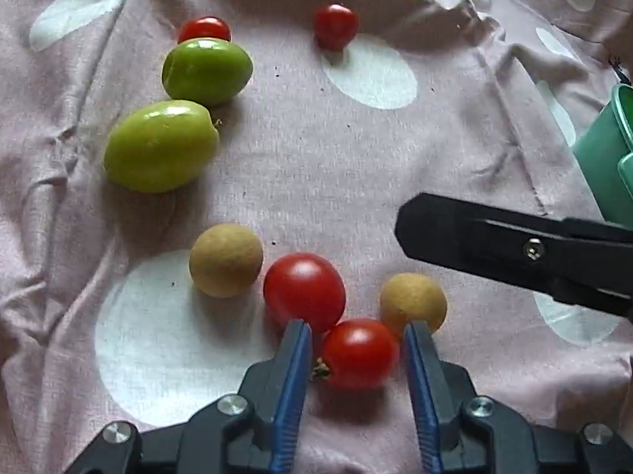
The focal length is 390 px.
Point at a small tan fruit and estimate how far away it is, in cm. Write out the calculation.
Position in the image: (227, 256)
Edge pixels: (226, 223), (226, 297)
Apparent size = 297 − 223 = 74 px
Physical size ≈ 2.5 cm
Depth = focal length × physical size ÷ apparent size = 390 × 2.5 ÷ 74 = 13.2 cm
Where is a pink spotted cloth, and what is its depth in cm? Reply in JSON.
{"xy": [466, 27], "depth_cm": 27.0}
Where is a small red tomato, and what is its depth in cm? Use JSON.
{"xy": [336, 24], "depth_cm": 21.3}
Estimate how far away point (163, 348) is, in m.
0.12
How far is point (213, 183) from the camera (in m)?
0.15
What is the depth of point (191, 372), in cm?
11.7
